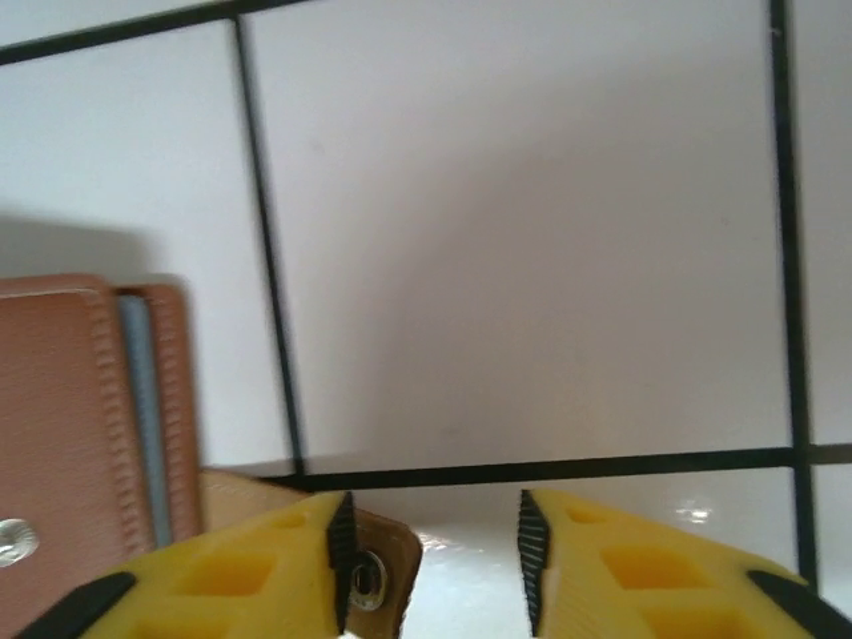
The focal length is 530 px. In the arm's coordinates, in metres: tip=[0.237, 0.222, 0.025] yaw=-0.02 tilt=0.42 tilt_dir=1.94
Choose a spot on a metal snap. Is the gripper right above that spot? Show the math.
Metal snap: at (19, 539)
Where the gripper would land: (449, 484)
Offset right in the image ≈ -0.091 m
Offset up in the image ≈ -0.012 m
Image right, in the arm's axes = (cos(yaw), sin(yaw)) = (cos(-0.02), sin(-0.02)) = (1.000, -0.020)
Image up, in the arm's axes = (-sin(yaw), cos(yaw)) = (0.020, 1.000)
Move = offset right × image right + offset up × image up = -0.091 × (1.000, -0.020) + (-0.012) × (0.020, 1.000) = (-0.091, -0.010) m
Goal = tip + move = (0.237, 0.222) + (-0.091, -0.010) = (0.146, 0.212) m
Length of the move = √((-0.091)² + (-0.010)²) = 0.092 m
Lined up (within 0.02 m)? 0.092 ≥ 0.02, so no
